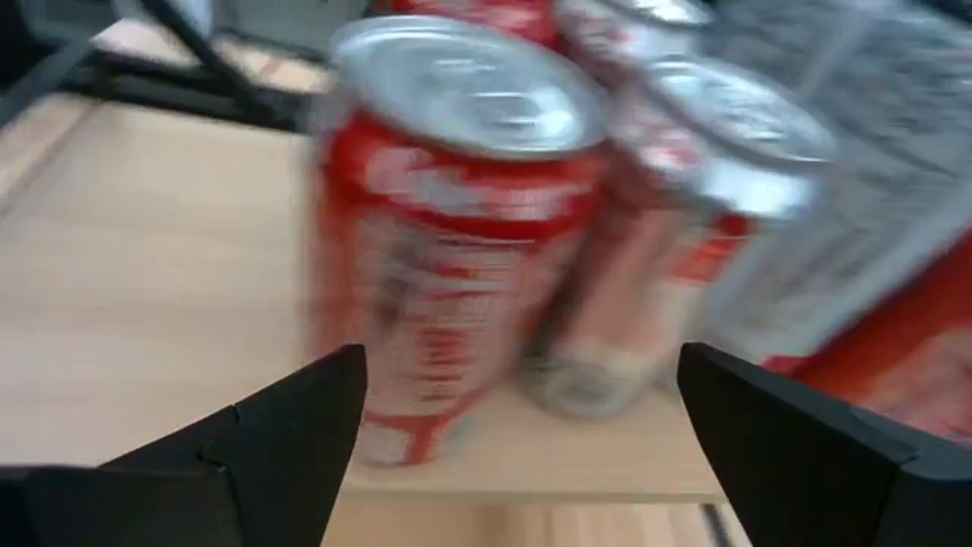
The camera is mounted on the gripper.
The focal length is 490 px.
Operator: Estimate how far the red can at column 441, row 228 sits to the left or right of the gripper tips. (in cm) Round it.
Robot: Left: 2 centimetres
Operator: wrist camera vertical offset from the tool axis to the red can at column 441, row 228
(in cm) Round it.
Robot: Up: 3 centimetres
